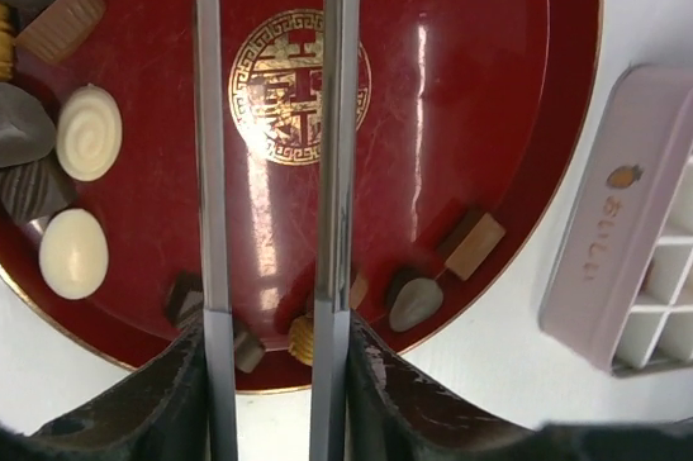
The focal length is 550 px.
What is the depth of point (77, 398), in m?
0.280
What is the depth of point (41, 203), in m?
0.220
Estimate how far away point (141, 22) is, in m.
0.222
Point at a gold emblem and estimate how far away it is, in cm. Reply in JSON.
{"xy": [275, 81], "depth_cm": 24.8}
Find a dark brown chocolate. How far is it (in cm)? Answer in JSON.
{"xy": [37, 190], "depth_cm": 21.7}
